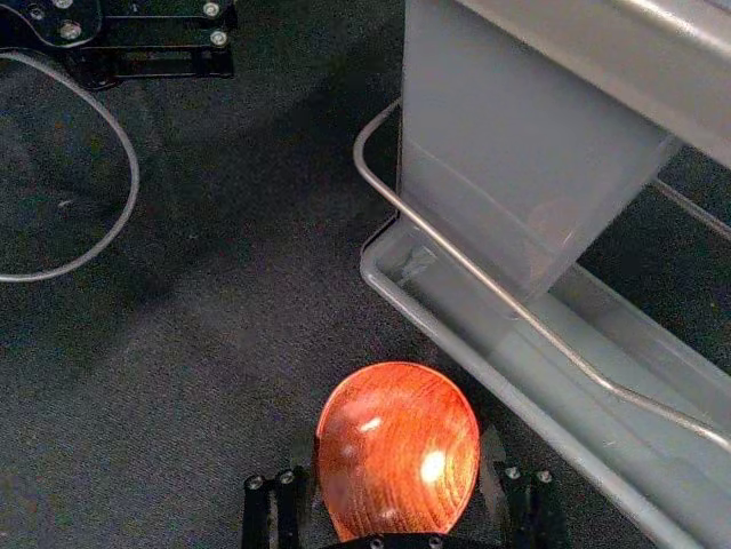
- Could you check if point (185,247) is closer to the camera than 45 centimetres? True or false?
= true
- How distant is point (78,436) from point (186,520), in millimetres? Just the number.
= 62
